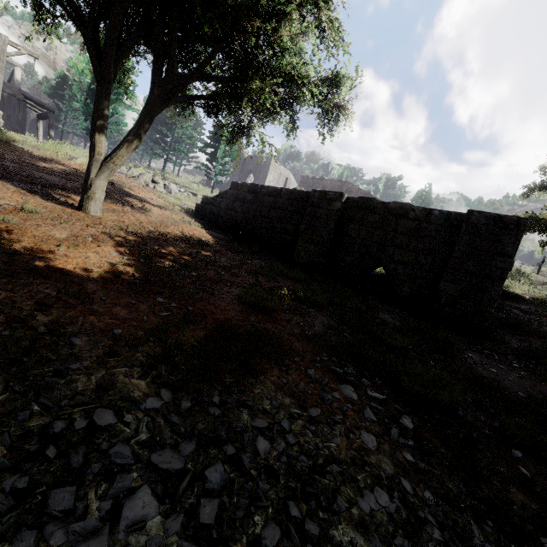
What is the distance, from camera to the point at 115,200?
9.45 metres

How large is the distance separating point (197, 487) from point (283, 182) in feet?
134

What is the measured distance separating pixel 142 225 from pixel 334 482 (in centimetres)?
776

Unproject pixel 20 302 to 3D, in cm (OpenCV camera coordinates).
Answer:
(-292, 33, 316)

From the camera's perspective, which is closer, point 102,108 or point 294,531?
point 294,531

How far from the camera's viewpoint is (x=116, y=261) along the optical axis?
513 cm

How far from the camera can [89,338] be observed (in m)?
3.10

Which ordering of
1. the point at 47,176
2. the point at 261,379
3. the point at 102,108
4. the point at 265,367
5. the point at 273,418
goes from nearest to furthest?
the point at 273,418 → the point at 261,379 → the point at 265,367 → the point at 102,108 → the point at 47,176

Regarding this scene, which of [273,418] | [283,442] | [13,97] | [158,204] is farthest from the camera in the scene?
[13,97]

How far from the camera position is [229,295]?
18.5ft

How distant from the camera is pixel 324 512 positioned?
2.04 meters

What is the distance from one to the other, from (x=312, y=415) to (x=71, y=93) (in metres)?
45.5

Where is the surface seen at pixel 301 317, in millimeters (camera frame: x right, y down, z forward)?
(567, 899, 5586)

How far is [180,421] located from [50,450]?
35.2 inches

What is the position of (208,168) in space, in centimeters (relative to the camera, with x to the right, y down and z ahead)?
(-632, -1026, 2680)

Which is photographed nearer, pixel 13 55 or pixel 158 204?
pixel 158 204

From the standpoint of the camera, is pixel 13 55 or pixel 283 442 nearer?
pixel 283 442

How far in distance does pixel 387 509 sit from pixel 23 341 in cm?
365

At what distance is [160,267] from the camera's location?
5.63 meters

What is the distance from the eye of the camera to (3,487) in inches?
63.0

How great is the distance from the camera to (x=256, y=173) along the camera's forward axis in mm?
37062

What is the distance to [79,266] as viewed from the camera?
4.43m

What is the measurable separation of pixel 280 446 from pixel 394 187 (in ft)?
247
